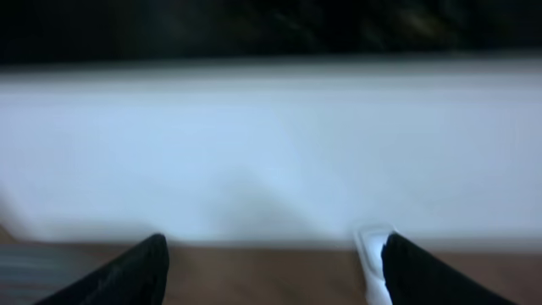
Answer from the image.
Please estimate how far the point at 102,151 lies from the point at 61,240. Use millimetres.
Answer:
297 millimetres
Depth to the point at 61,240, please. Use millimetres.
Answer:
625 millimetres
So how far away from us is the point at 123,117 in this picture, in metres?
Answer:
0.460 metres
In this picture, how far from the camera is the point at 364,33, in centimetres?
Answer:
40.8 centimetres
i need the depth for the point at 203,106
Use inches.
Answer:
17.5 inches
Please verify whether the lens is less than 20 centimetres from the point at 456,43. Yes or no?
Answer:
no
